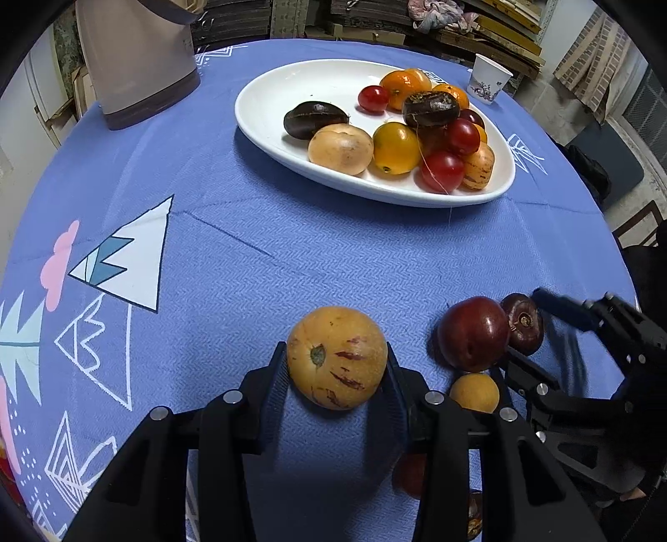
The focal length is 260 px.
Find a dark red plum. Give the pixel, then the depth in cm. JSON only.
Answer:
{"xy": [473, 334], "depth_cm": 11.2}

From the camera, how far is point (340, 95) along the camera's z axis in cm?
23.0

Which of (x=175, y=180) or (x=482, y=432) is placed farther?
(x=175, y=180)

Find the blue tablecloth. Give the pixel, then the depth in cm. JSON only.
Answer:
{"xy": [334, 259], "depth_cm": 15.1}

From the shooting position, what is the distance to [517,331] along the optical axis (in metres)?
0.126

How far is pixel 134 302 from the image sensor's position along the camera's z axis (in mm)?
126

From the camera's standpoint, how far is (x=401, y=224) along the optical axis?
0.547 ft

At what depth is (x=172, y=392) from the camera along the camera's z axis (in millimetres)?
110

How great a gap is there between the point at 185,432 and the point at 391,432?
0.323 ft

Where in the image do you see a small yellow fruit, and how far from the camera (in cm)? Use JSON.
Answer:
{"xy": [474, 393], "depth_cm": 10.7}

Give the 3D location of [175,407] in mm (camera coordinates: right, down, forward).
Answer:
(-86, 67, 107)

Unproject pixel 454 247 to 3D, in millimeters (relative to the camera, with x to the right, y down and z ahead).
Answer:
(84, -25, 165)

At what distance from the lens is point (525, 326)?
0.128 m

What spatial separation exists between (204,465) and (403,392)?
0.069 meters

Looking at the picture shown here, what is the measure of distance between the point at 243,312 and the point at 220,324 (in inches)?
0.58

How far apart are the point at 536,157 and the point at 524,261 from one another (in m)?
0.242

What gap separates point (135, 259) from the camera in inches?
5.38

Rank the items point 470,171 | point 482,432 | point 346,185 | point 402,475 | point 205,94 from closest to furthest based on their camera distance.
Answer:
point 482,432, point 402,475, point 346,185, point 470,171, point 205,94

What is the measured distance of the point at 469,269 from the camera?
6.30 inches

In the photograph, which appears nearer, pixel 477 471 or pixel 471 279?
pixel 477 471

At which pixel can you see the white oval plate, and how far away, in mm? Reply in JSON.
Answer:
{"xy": [267, 113], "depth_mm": 188}
